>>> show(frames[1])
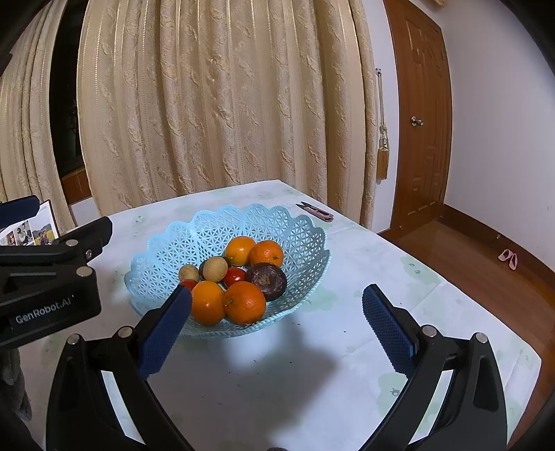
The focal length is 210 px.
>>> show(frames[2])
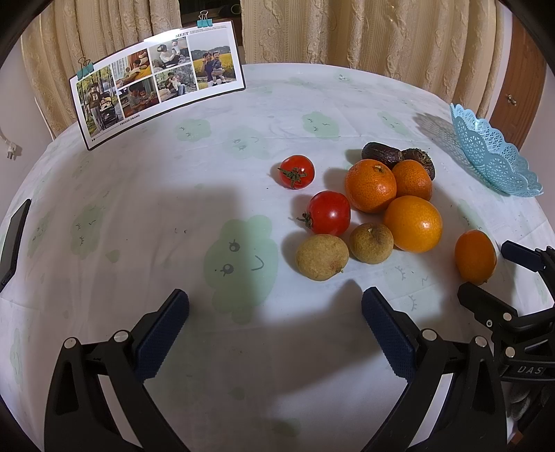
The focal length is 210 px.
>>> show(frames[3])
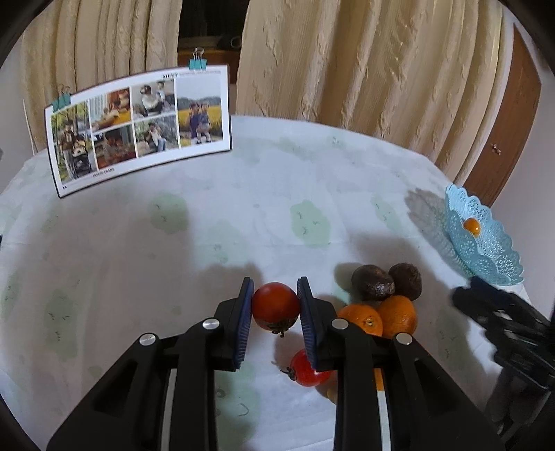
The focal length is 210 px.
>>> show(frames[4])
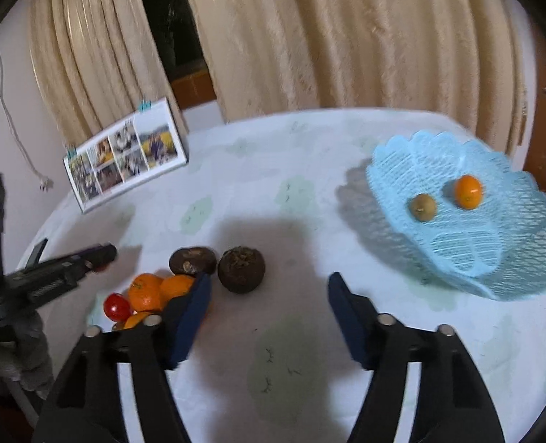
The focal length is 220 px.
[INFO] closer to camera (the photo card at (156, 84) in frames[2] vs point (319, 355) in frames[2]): point (319, 355) in frames[2]
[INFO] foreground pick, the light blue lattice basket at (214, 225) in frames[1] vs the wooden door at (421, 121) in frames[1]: light blue lattice basket
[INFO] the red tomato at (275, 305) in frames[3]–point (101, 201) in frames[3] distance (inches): 10
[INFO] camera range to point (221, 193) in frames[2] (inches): 6
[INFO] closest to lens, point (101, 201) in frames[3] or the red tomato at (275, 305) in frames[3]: red tomato at (275, 305) in frames[3]
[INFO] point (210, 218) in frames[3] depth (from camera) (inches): 8
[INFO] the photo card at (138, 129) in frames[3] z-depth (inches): 9
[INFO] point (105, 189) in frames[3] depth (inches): 9
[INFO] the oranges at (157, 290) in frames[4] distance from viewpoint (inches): 6
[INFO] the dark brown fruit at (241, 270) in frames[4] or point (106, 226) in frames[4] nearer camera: dark brown fruit at (241, 270) in frames[4]
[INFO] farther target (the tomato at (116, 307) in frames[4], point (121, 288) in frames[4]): point (121, 288) in frames[4]
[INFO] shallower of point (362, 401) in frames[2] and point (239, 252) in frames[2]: point (362, 401) in frames[2]
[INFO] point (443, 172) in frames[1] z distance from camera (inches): 60
